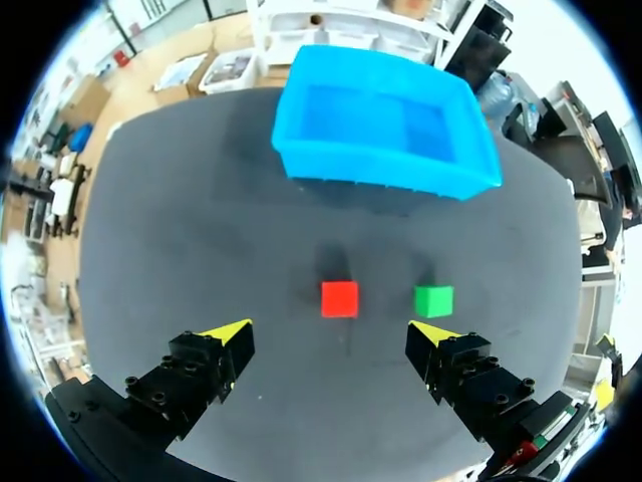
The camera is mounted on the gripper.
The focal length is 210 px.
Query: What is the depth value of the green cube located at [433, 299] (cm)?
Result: 18.3
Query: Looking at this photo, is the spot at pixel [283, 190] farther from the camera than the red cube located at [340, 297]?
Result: yep
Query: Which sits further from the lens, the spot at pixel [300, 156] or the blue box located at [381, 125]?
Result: blue box located at [381, 125]
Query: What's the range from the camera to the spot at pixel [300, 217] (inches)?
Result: 8.3
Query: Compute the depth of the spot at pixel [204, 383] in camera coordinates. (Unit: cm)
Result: 5.1
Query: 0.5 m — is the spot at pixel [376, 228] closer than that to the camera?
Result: yep
